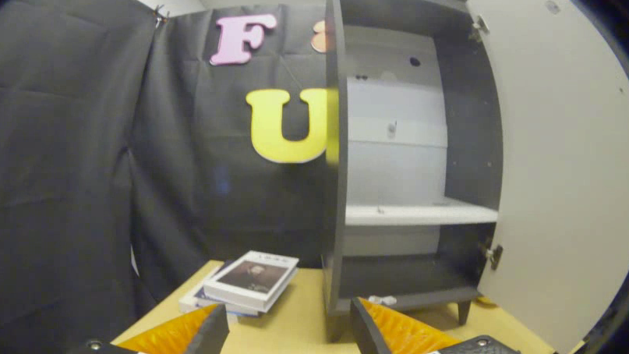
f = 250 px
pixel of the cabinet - [408, 162]
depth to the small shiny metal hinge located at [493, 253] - 43 cm
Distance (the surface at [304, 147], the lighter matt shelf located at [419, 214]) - 55 cm
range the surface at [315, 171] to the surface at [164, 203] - 61 cm
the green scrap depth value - not visible
